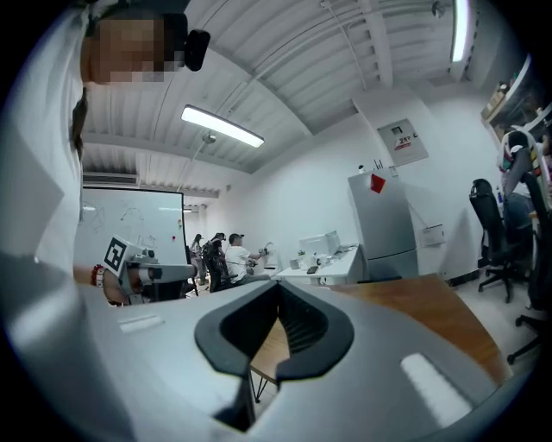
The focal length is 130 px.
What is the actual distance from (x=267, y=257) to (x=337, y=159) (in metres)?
2.298

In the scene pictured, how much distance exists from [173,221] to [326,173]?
7.070 ft

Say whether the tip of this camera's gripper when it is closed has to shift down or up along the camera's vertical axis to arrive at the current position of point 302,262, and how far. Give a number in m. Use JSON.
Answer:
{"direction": "down", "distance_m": 0.340}

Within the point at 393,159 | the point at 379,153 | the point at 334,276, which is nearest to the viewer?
the point at 334,276

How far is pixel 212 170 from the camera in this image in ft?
9.782

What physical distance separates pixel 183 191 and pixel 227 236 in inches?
76.94

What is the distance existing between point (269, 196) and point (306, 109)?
178.1cm

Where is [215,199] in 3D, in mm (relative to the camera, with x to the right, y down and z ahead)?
(-2374, -664, 4554)

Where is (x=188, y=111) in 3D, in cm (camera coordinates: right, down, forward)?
(-98.1, -115.0, 100.6)

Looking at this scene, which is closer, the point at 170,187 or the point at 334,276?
the point at 334,276

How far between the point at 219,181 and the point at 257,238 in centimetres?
211.9

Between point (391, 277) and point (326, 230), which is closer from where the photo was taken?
point (391, 277)

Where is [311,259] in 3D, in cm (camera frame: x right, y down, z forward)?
(28.9, 36.6, 109.1)

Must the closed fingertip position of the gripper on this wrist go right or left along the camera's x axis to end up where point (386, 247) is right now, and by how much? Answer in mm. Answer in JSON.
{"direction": "right", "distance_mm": 1022}

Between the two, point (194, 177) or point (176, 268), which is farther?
point (194, 177)

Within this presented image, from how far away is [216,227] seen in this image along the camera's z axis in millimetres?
4363

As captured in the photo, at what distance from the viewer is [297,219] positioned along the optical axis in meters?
2.302

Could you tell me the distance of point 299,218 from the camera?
7.483 ft

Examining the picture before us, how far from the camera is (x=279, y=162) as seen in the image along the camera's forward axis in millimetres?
2619

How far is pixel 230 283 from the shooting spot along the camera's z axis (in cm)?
181.3

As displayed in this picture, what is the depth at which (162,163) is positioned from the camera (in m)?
2.103

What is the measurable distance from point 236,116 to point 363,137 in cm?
195.0

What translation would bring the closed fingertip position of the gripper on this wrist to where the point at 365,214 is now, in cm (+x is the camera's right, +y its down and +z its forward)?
(83.9, -8.2, 101.2)

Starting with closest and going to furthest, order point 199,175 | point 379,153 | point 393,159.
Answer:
point 393,159, point 379,153, point 199,175

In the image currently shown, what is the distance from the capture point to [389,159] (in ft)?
4.073

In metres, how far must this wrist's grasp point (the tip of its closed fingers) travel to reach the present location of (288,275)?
1.025

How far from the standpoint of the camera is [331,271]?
85.9 cm
